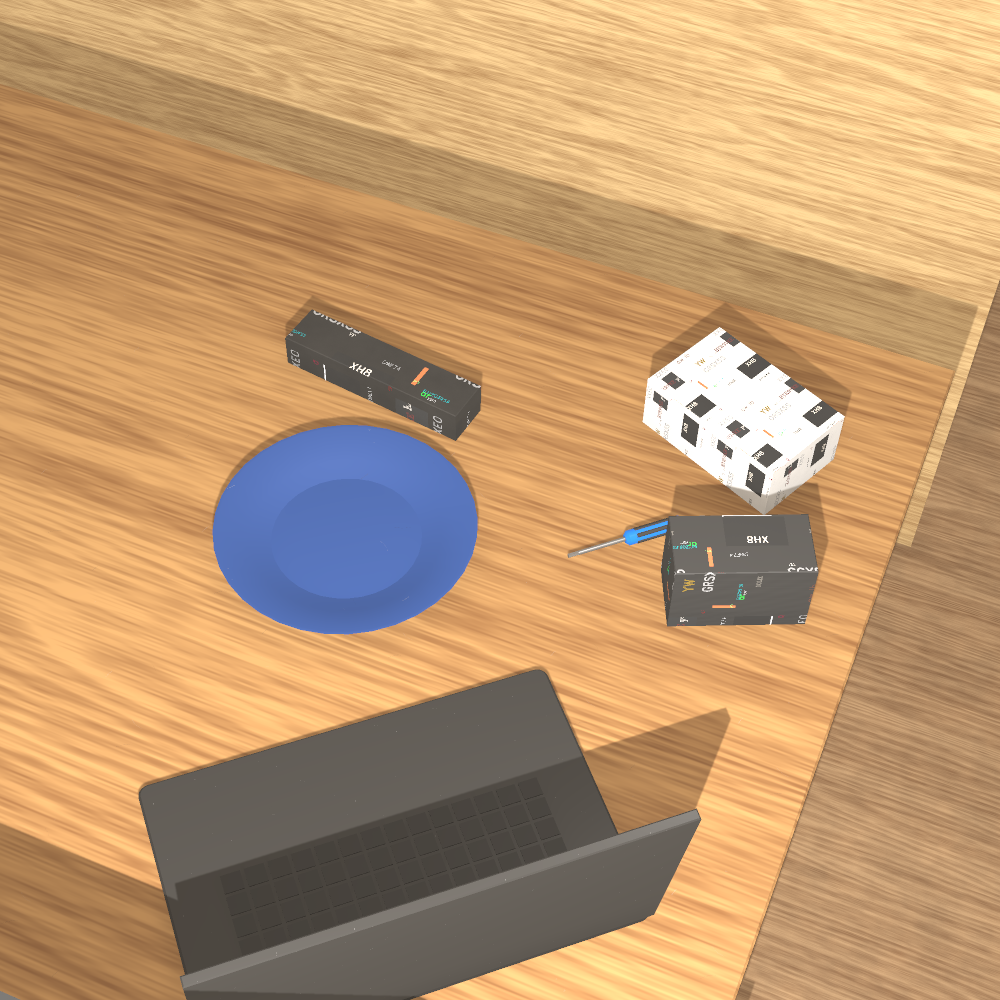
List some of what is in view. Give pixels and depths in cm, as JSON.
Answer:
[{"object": "box", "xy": [384, 374], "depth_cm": 165.8}]

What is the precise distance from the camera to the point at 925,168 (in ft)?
6.444

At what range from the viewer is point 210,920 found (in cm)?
133.7

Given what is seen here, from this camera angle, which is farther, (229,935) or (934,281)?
(934,281)

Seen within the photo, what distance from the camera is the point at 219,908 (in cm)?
134.3

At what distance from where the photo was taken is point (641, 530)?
1.574 metres

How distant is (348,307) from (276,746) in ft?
1.674

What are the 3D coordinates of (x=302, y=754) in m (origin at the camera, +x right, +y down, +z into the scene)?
(-0.161, 0.208, 1.428)

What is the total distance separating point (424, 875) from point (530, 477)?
42.1cm

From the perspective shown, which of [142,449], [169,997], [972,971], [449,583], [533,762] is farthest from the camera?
[972,971]

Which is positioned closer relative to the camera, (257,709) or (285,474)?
(257,709)

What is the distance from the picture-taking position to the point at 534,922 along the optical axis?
124.3 cm

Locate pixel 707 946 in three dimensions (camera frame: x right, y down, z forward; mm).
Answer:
(159, 343, 1342)

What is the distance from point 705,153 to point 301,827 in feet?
3.413

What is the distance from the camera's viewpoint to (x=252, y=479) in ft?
5.249

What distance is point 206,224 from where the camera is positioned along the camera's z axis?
183.6cm

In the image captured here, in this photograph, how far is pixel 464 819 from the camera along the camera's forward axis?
1.394 metres

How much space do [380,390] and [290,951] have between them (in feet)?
2.247
